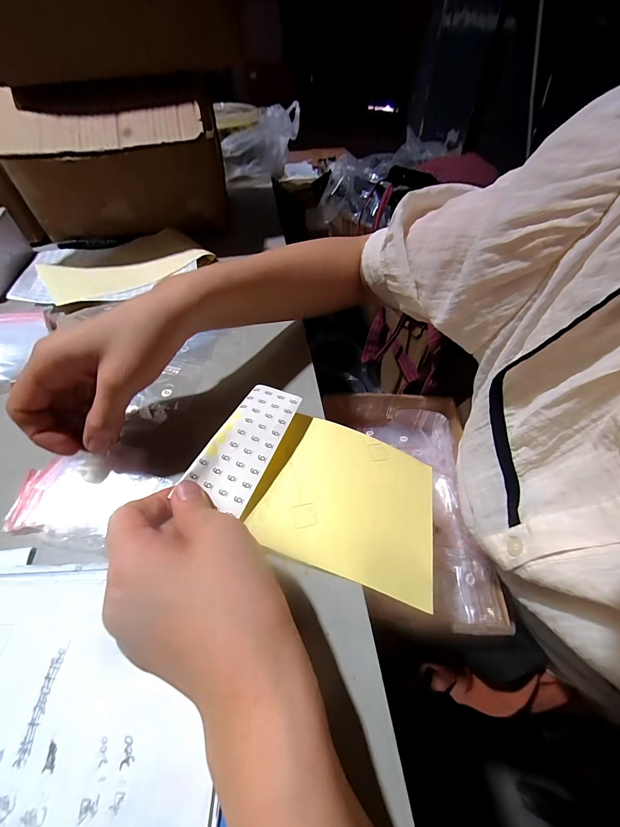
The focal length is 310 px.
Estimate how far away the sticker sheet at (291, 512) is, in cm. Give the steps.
Endpoints: (183, 473), (432, 601)
True size ≈ 22.1 cm
Apparent size = √((432 − 183)² + (601 − 473)²) = 280 px
Depth = focal length × true size / apparent size = 310 × 22.1 / 280 = 24.5 cm
